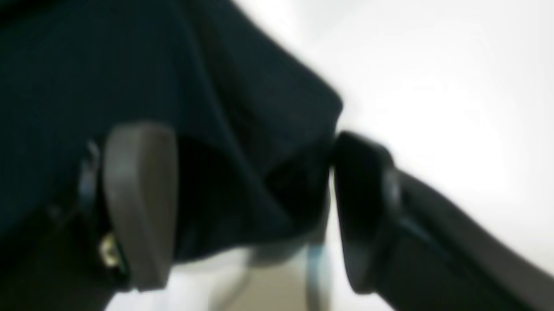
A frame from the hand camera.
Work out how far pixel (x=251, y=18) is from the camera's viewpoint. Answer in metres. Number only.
0.129

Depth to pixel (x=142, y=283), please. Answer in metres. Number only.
0.087

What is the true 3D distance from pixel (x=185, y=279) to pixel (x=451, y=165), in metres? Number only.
0.096

